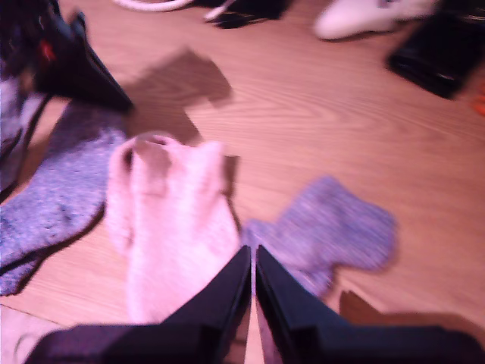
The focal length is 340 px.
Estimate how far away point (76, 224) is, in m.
0.331
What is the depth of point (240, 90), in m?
0.421
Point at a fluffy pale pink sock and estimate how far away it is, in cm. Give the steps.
Location: (170, 221)
Edges: (111, 235), (230, 214)
Size in the image = √((230 − 111)² + (235 − 214)²) = 121 px
Real size ≈ 10.7 cm
Distance from the camera = focal length × real size / size in the image = 340 × 10.7 / 121 = 30.1 cm
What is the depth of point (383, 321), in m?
0.290
